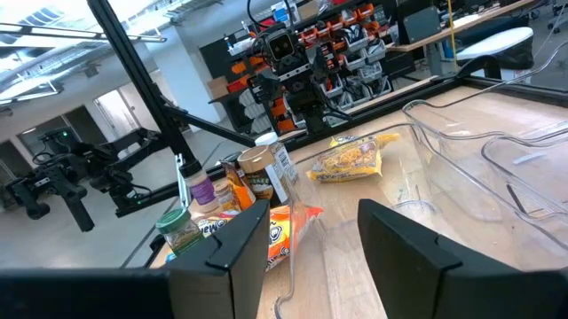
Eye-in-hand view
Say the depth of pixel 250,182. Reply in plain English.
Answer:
50.5 cm or so.
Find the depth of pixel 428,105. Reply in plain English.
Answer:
It's about 62.9 cm away.
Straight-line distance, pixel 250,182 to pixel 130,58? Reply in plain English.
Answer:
It's about 45.1 cm.
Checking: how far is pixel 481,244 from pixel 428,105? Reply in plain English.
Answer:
About 42.7 cm apart.
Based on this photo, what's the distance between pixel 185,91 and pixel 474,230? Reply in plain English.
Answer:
I get 540.5 cm.
